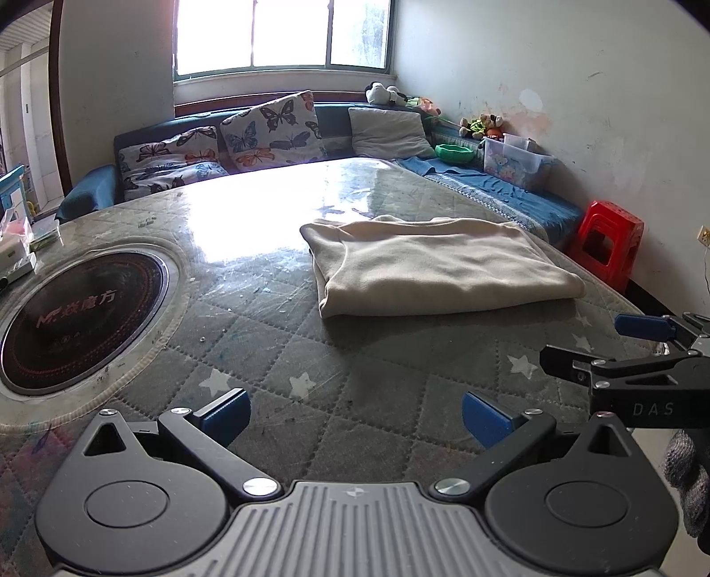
Question: How far away from the viewer does the cream fleece garment at (439, 271) sit? It may not be in the frame, in which case answer 'missing'.
Answer: 28.5 cm

Question: How much depth separates the spot at pixel (580, 284) from the spot at pixel (400, 117)?
Answer: 174.8 cm

Question: Locate a round black inset plate and estimate the distance from the camera (centimetres). It may not be in the frame, in which case answer 'missing'.
Answer: (76, 311), 24.6 cm

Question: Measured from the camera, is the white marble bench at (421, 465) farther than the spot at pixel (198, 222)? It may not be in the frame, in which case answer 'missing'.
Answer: missing

